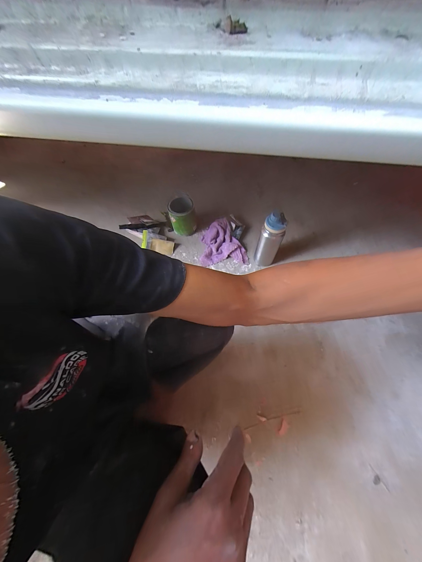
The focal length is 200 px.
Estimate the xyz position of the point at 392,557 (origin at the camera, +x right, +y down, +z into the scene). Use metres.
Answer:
(0.405, 0.616, 0.450)

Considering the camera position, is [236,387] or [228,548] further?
[236,387]

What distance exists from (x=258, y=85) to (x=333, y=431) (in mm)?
761

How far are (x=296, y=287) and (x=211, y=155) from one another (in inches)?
34.87

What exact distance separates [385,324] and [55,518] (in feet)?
2.911

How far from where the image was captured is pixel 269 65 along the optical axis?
0.198 m

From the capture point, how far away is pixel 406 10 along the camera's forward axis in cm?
19.2

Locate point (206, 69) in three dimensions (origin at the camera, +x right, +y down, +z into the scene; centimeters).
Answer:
(-0.4, -21.3, 20.4)

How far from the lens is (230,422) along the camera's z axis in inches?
22.87

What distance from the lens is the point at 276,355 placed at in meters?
0.650

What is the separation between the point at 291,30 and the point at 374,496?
0.889m

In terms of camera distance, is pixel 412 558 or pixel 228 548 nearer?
pixel 228 548

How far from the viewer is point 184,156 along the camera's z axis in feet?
2.976

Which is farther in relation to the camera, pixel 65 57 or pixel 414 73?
pixel 65 57

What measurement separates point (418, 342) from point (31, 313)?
95.2 centimetres

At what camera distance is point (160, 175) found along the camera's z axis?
42.04 inches

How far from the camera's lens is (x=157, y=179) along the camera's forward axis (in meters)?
1.101

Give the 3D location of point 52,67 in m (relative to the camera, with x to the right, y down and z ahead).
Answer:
(-0.173, -0.233, 0.221)

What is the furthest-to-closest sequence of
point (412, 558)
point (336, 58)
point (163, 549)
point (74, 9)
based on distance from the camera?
point (412, 558) > point (74, 9) > point (336, 58) > point (163, 549)

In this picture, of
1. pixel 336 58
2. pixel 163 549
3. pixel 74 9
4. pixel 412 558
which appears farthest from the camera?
pixel 412 558

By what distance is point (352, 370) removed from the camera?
60.7 centimetres

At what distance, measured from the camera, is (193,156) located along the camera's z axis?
0.907 meters

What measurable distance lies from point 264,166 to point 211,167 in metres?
0.255
